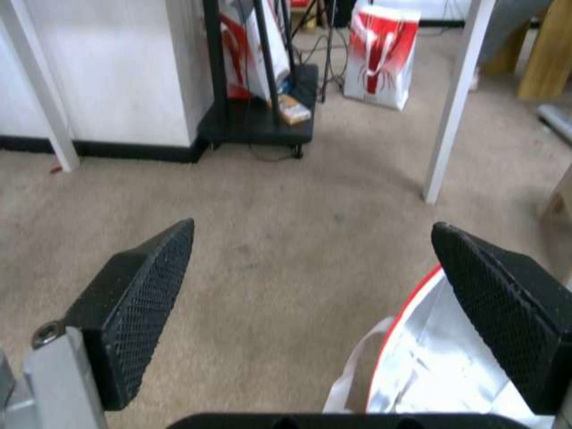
Looking at this photo, what's the depth of the surface at [290, 174]? Report lengths in cm. Reply in plain English.

In this image, the depth of the surface at [290, 174] is roughly 97.0 centimeters.

Distance, the surface at [290, 174] to the surface at [323, 342]? Report lengths in cm. Reply in plain English.

Measured in 3D, the distance from the surface at [290, 174] to the surface at [323, 342] is 49.8 centimeters.

Give me the range from the camera to the surface at [514, 211]. Report lengths in cm. Reply in plain English.

The range from the camera to the surface at [514, 211] is 84.1 centimeters.

Of the surface at [19, 93] and the surface at [323, 342], which has the smaller depth? Reply in plain English.

When the surface at [19, 93] and the surface at [323, 342] are compared by distance to the camera, the closer is the surface at [323, 342].

Compute the norm of the vector from the surface at [514, 211] to the surface at [381, 226]. Report lengths in cm. Reply in plain English.

The 3D distance between the surface at [514, 211] and the surface at [381, 226] comes to 40.8 centimeters.

